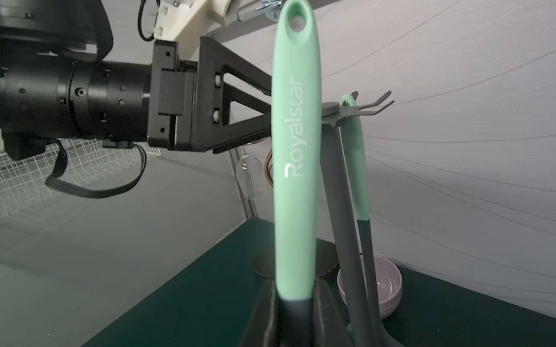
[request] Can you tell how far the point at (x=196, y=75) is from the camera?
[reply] About 18 centimeters from the camera.
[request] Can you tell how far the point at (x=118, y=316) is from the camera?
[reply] About 71 centimeters from the camera.
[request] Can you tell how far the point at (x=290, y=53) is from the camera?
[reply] About 7 centimeters from the camera.
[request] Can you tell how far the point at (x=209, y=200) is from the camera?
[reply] About 85 centimeters from the camera.
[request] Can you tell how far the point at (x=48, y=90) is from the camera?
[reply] About 18 centimeters from the camera.
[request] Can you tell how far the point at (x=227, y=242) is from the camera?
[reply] About 86 centimeters from the camera.
